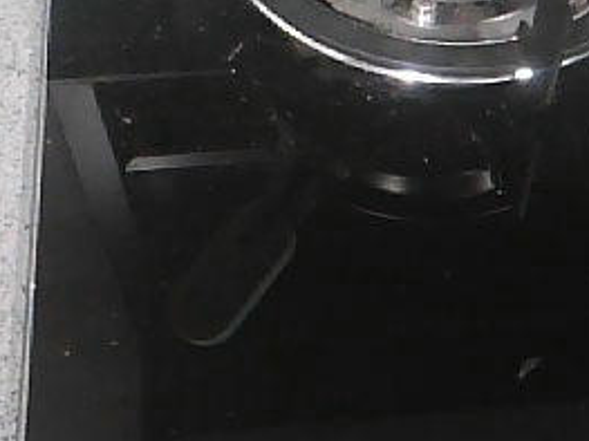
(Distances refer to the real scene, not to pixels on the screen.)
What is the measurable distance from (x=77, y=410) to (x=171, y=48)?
0.454ft

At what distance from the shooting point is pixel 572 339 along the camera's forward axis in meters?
0.324

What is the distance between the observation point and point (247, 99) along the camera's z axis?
0.381 metres

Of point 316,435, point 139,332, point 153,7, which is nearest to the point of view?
point 316,435

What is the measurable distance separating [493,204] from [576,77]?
6.2cm

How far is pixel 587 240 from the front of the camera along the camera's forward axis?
1.124 ft

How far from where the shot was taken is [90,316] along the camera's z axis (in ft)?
1.107

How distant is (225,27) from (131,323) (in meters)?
0.120

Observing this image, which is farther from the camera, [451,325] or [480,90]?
[480,90]

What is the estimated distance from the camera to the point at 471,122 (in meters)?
0.370

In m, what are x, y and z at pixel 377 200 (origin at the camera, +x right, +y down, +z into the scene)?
(0.027, -0.007, 0.355)

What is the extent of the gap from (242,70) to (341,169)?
2.13 inches

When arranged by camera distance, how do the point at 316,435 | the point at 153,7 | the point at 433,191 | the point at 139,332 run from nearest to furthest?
the point at 316,435
the point at 139,332
the point at 433,191
the point at 153,7

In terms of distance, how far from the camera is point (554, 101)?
0.373 metres

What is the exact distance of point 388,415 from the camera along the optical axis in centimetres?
31.4

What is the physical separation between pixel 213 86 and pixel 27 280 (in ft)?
0.303

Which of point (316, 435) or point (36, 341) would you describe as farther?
point (36, 341)

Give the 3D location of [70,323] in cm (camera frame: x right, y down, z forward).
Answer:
(-6.7, 3.1, 33.7)

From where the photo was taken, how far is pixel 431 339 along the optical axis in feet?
1.072

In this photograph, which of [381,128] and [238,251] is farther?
[381,128]

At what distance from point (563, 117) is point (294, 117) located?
91 mm

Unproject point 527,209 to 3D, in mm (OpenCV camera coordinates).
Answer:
(75, -4, 350)

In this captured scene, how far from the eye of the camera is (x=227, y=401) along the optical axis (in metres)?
0.320
